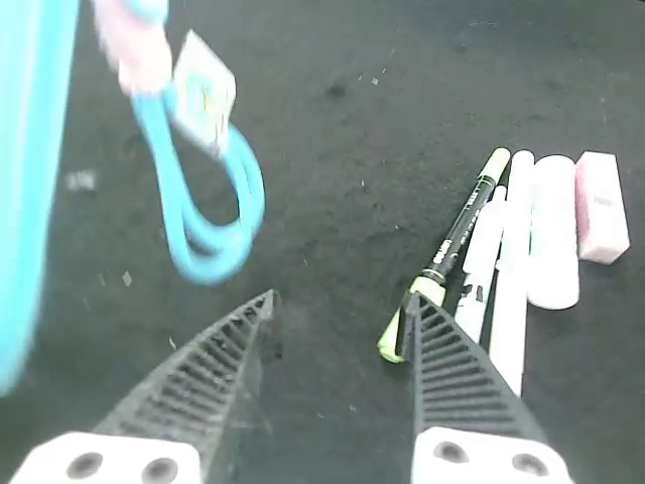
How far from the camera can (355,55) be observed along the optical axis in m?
0.291

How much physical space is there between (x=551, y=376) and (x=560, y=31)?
22.9 centimetres

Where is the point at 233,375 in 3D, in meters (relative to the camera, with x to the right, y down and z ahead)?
(-0.018, 0.031, 0.101)

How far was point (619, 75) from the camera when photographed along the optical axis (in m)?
0.283

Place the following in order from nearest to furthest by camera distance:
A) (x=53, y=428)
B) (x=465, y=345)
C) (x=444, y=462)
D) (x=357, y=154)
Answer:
(x=444, y=462), (x=465, y=345), (x=53, y=428), (x=357, y=154)

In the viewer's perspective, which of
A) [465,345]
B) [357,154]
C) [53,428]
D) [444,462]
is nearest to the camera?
[444,462]

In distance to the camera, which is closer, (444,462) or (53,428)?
(444,462)

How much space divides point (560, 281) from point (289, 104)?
0.173 metres

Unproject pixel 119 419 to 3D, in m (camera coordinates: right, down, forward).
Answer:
(-0.037, 0.035, 0.086)

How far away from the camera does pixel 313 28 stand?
30.4 centimetres

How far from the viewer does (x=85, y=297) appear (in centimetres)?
21.3

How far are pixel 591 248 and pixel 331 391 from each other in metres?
0.142

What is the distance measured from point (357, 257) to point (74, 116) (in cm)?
18.4

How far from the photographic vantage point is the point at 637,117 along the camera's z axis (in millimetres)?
268

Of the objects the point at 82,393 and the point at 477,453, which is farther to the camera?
the point at 82,393

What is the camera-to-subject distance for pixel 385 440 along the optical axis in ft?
0.610

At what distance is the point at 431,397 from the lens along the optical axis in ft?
0.300

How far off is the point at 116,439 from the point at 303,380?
0.408 feet

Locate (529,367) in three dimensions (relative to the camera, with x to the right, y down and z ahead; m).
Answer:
(0.093, 0.058, 0.201)

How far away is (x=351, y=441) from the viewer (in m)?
0.186

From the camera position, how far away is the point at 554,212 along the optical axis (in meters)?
0.226

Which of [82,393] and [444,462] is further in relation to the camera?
[82,393]

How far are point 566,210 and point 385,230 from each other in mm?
89
